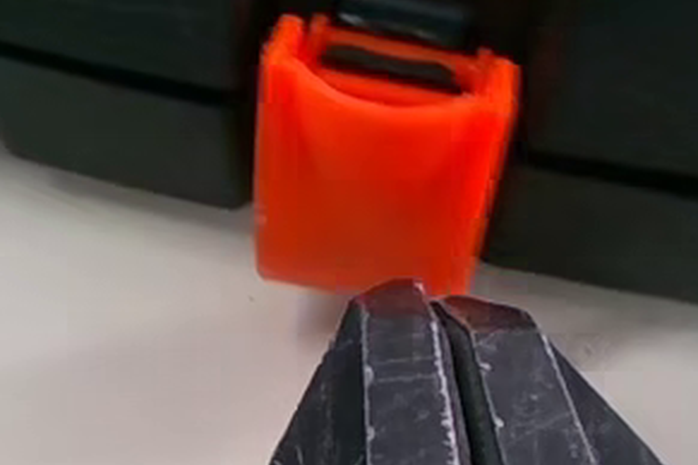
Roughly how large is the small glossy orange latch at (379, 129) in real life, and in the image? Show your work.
True size ≈ 2.9 cm
Opposite edges: (348, 288), (398, 39)
Size in pixels = √((398 - 348)² + (288 - 39)²) = 254 px
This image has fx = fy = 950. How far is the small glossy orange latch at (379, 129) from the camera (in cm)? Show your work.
Distance from the camera = focal length · true size / size in pixels = 950 · 2.9 / 254 = 10.8 cm
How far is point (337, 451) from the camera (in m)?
0.068
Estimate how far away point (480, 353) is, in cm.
7.6
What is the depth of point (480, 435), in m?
0.069
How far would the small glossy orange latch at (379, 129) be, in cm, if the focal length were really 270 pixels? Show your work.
Distance from the camera = focal length · true size / size in pixels = 270 · 2.9 / 254 = 3.1 cm
